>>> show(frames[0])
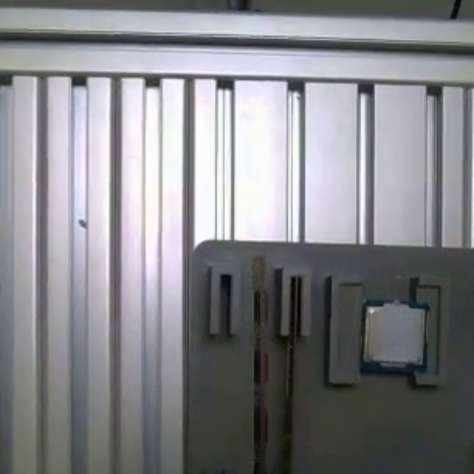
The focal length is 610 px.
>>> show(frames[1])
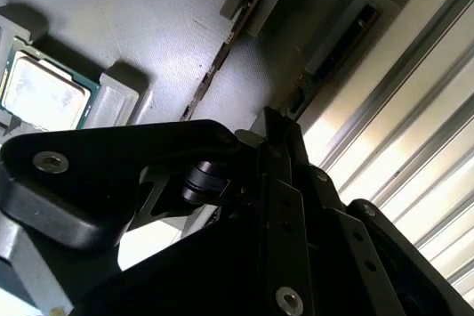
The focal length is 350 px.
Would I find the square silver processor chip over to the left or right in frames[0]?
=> right
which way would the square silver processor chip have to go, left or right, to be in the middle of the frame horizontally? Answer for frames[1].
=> right
